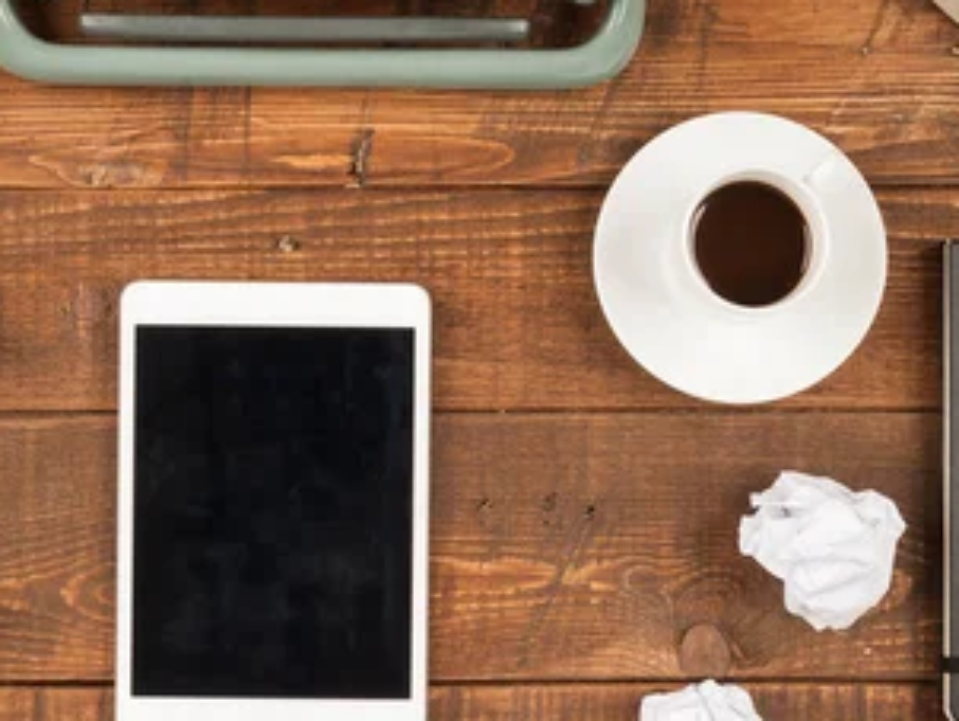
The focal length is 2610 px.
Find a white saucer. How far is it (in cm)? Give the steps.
Location: (684, 293)
Edges: (598, 223), (881, 300)
Size in the image = sqrt((881 - 598)^2 + (300 - 223)^2) = 293 px
Physical size ≈ 12.5 cm
Distance = focal length * physical size / size in the image = 2610 * 12.5 / 293 = 111.3 cm
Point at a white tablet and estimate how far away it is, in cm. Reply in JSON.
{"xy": [271, 512], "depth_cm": 113.9}
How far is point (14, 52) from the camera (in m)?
1.116
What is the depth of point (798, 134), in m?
1.126
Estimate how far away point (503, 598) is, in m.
1.157
